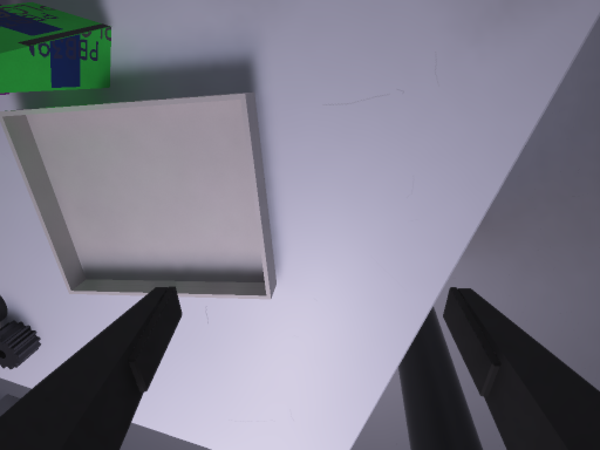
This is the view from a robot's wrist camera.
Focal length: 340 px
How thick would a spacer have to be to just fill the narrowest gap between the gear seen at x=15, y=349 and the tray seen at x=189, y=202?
about 8.8 centimetres
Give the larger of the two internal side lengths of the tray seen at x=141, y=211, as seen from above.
about 14.8 centimetres
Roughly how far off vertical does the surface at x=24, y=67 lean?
about 0°
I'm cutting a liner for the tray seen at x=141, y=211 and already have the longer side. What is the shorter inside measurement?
about 12.3 centimetres
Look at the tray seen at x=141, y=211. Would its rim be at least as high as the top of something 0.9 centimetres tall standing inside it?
yes
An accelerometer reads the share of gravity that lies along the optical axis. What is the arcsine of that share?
about 65°
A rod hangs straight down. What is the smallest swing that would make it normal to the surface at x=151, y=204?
about 0°
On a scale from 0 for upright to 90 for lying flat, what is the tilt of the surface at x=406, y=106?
about 90°
